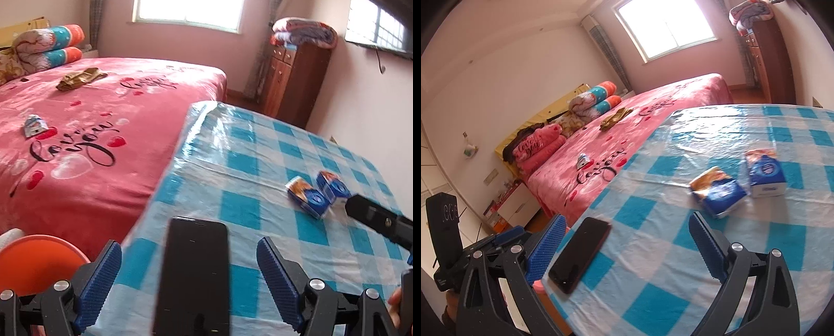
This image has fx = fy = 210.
distance camera the black phone at (x=194, y=279)
I need it in m. Roughly is fine.

0.2

Determine whether point (x=276, y=111) or the orange bin at (x=29, y=265) is closer to the camera.

orange bin at (x=29, y=265)

Which sits in front relative to the camera, the blue-checked table at (x=244, y=154) or the wooden cabinet at (x=292, y=78)?

blue-checked table

